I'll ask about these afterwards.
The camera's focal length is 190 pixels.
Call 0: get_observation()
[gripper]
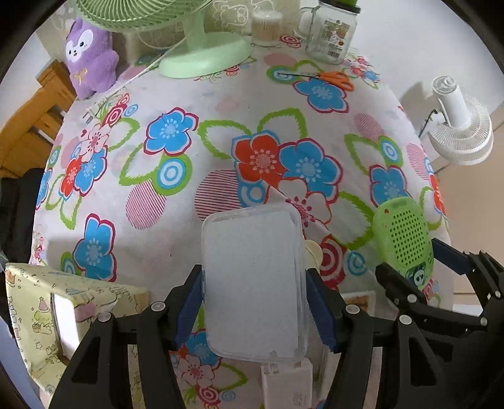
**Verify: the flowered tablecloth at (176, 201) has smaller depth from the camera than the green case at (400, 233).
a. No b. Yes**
a

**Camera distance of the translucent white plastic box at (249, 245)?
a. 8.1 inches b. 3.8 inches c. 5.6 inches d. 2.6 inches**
b

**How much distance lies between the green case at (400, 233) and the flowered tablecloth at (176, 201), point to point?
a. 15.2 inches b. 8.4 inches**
b

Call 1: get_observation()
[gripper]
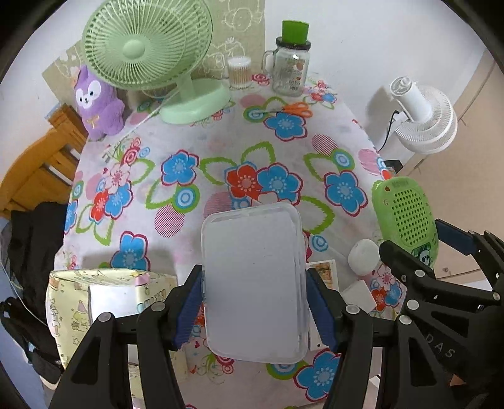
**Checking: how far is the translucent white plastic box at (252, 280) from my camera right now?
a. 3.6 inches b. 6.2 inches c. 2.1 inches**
a

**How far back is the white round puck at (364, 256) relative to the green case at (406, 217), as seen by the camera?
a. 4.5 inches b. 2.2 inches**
a

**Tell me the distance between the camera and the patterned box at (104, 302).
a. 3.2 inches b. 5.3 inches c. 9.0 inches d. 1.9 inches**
c

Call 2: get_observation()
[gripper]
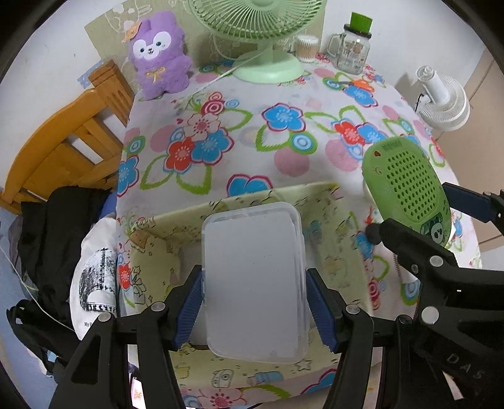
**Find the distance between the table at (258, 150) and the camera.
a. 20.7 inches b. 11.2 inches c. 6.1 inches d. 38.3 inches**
b

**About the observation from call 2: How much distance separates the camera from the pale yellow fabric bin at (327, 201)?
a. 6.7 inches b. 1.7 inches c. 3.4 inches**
a

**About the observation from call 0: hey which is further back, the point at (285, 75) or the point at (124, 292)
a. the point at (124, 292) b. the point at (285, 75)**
b

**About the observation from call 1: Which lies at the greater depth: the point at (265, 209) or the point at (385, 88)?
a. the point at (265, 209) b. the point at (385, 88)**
b

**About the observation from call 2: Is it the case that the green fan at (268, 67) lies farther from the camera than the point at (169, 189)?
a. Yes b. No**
a

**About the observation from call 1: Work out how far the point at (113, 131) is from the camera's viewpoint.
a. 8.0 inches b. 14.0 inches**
b

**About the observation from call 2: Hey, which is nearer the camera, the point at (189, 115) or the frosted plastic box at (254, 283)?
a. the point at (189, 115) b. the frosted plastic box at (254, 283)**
b

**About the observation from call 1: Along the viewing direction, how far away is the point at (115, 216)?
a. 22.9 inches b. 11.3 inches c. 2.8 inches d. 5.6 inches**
b

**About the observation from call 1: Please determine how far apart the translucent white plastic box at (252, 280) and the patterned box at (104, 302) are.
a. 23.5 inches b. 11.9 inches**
b

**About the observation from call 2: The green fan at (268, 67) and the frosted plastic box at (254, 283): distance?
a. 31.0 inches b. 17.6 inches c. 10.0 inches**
b

